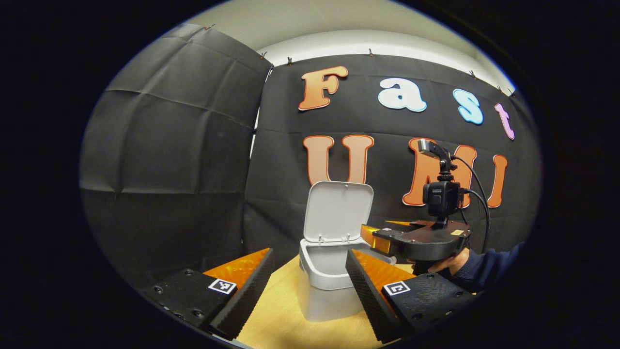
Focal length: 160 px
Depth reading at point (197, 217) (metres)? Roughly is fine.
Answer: 0.57 m
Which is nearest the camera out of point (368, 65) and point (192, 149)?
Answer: Point (192, 149)
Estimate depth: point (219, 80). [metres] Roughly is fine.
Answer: 0.57 m
